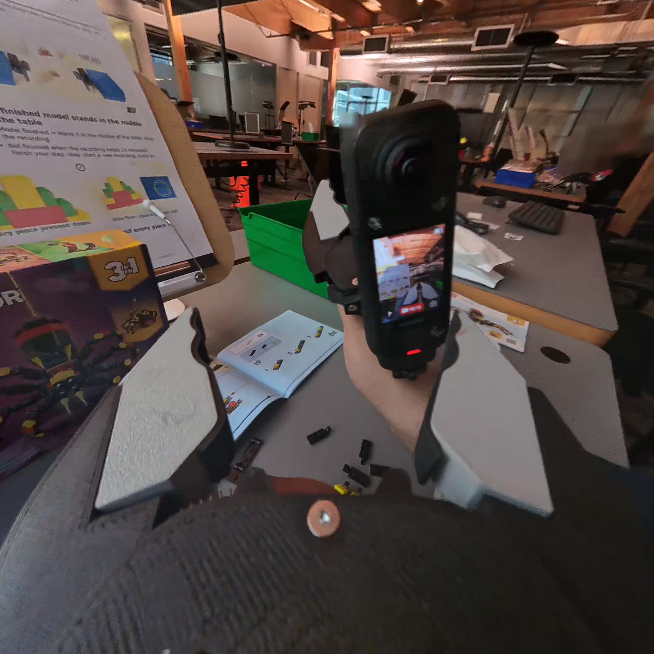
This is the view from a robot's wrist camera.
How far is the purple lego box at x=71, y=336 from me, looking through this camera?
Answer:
approximately 0.191 m
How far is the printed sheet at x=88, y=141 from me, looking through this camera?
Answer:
approximately 0.259 m
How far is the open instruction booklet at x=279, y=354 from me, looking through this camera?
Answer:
approximately 0.321 m
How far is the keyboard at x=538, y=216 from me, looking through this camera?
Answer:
approximately 0.919 m
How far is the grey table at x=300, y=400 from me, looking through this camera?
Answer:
approximately 0.275 m
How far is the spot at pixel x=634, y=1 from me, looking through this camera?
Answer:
approximately 4.094 m
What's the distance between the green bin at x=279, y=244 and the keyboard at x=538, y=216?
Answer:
approximately 0.943 m
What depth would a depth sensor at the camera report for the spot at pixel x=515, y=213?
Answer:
approximately 0.902 m
